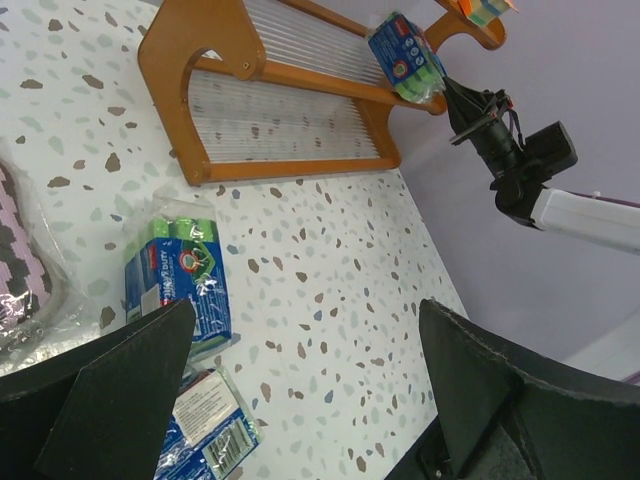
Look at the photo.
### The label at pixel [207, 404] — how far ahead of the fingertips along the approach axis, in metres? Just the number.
0.028

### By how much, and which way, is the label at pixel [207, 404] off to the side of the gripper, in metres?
left: 0.085

